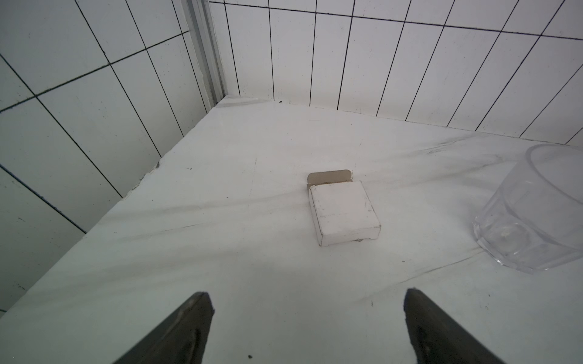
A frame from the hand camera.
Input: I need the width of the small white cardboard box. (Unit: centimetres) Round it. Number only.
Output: 6
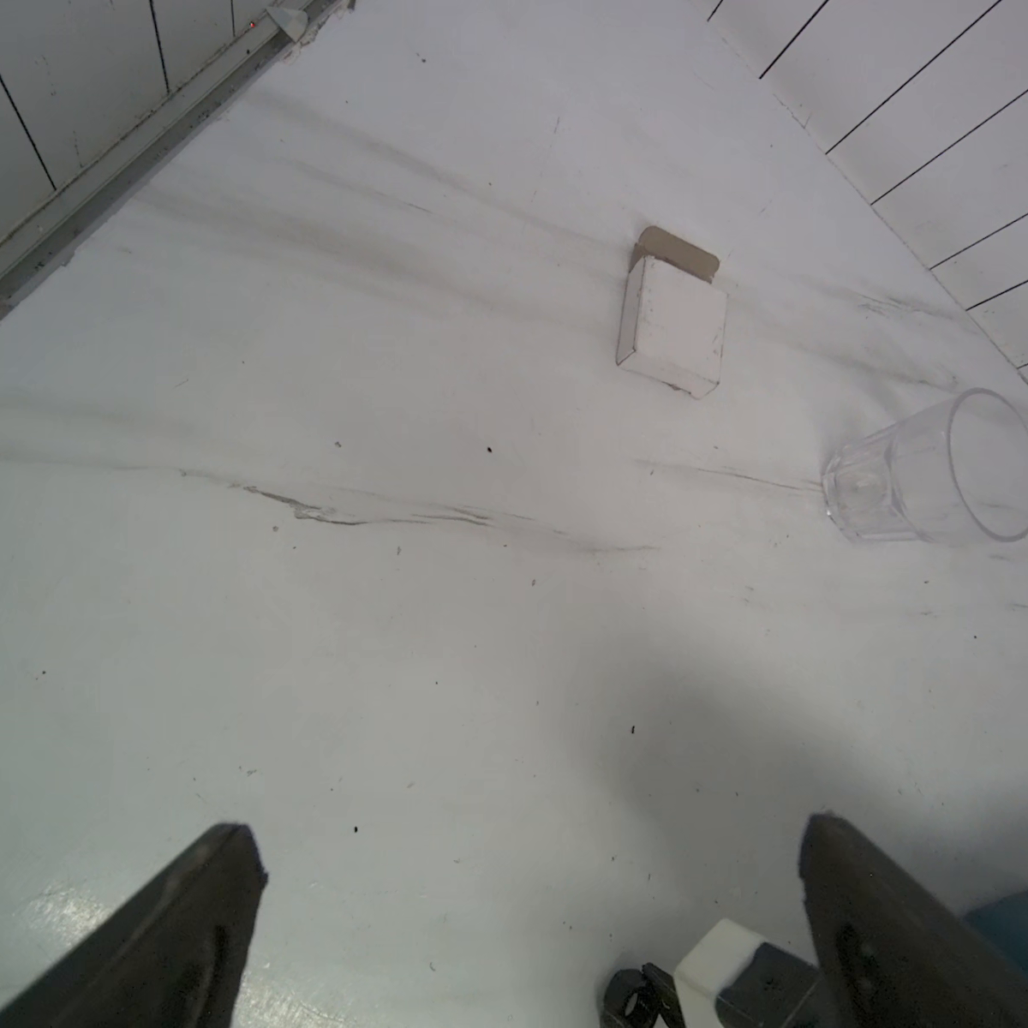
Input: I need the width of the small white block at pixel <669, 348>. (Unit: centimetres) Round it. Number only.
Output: 7
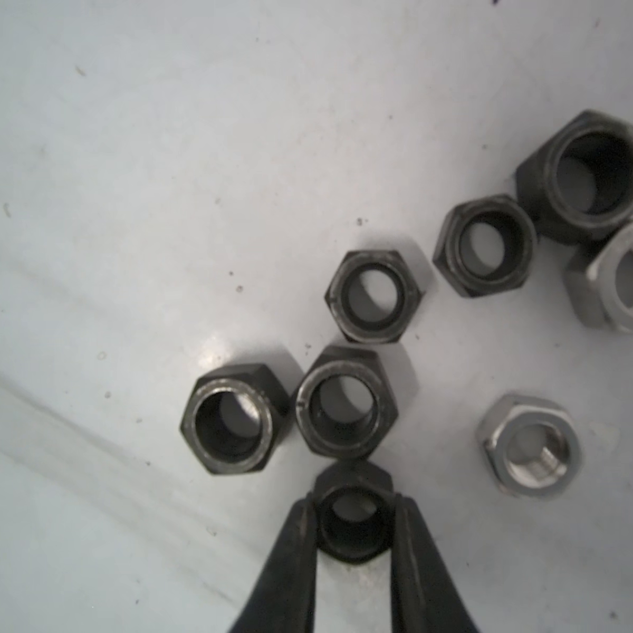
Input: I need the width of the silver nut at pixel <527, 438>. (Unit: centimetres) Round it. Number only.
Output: 2
